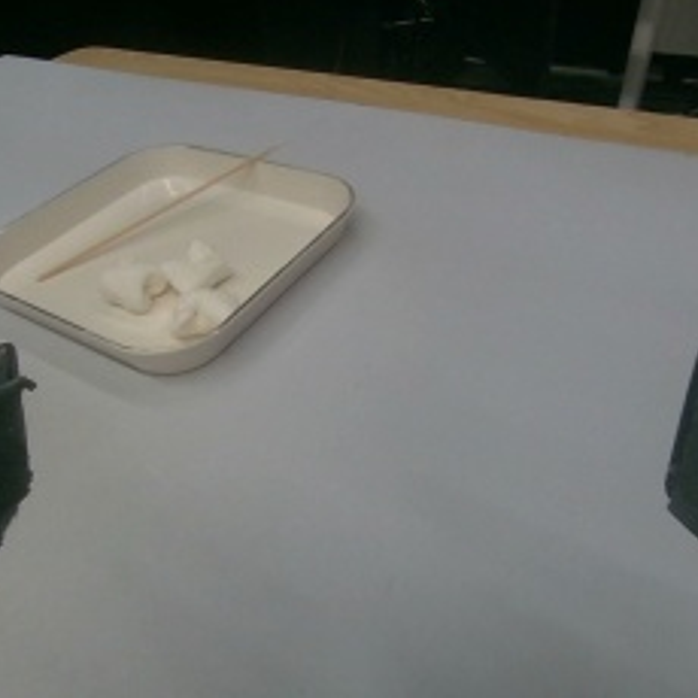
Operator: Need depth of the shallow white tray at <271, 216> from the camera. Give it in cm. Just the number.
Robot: 34.4
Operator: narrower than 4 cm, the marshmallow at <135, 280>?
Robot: yes
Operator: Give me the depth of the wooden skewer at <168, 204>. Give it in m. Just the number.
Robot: 0.367
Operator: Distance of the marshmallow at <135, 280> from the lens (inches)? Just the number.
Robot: 11.6
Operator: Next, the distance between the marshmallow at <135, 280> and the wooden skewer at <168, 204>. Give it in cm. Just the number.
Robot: 8.6
